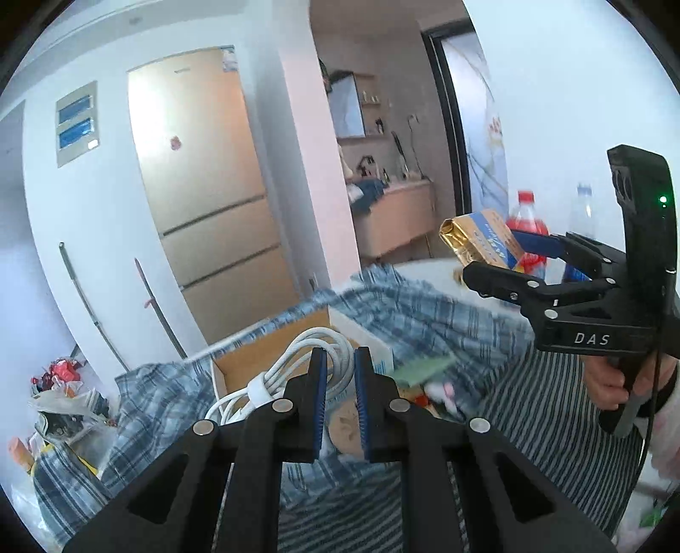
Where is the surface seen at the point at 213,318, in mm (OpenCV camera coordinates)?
(-585, 147, 1104)

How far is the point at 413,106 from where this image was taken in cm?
175.6

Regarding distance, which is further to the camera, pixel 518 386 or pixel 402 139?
pixel 402 139

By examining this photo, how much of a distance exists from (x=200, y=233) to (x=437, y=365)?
1039 millimetres

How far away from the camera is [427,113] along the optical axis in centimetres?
170.4

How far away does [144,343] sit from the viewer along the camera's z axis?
1.32 meters

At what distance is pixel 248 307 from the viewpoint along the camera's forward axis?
1192 millimetres

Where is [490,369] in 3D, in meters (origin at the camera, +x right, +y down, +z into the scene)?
(0.214, 0.117, 0.313)

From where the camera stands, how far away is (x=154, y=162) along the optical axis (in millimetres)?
771

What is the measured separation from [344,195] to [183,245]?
91.1 cm

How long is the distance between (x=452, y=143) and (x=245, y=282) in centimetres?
181.8

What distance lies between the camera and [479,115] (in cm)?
143.1

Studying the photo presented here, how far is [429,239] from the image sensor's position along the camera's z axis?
2.28 meters

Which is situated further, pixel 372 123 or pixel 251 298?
pixel 372 123

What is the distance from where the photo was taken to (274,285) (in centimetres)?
124.2

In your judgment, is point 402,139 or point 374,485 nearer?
point 374,485

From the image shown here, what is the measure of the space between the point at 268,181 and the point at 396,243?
97.5 cm

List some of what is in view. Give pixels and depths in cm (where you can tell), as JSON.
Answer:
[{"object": "cardboard box", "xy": [271, 349], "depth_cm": 45.2}, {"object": "coiled white cable", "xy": [297, 366]}]
